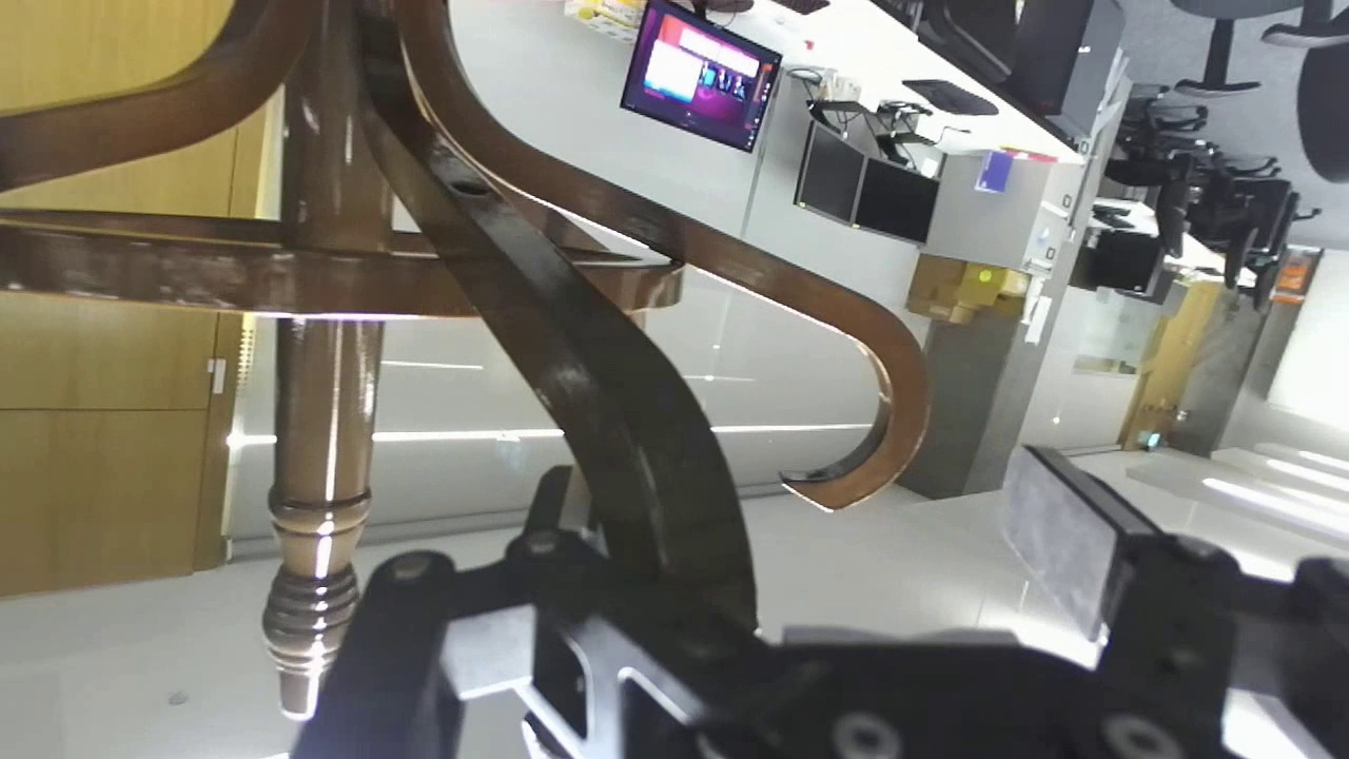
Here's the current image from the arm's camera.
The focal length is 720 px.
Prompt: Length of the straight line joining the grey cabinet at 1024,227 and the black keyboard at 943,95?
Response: approx. 53 in

